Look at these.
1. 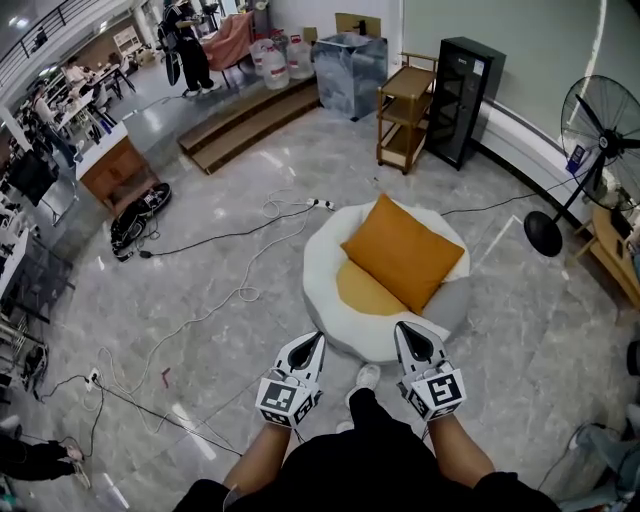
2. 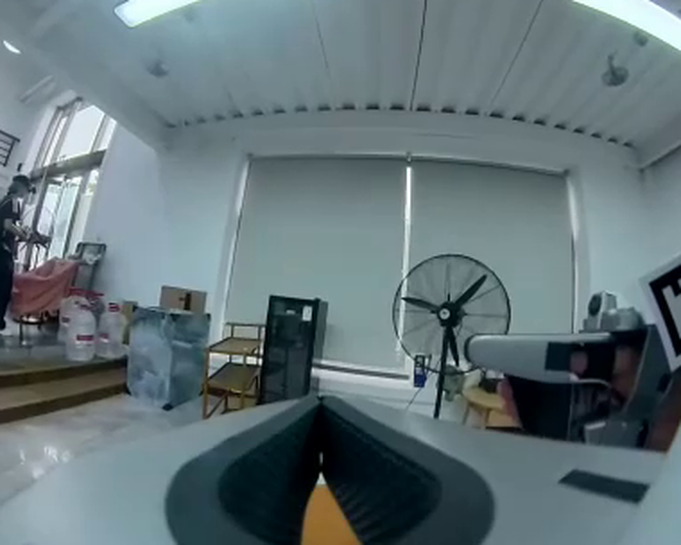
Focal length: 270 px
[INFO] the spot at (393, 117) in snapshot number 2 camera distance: 7.6 ft
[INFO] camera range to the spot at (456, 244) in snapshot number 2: 8.0 ft
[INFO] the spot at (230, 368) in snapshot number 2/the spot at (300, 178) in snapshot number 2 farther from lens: the spot at (300, 178) in snapshot number 2
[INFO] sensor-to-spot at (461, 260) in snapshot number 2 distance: 5.5 ft
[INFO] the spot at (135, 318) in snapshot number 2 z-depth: 6.2 ft
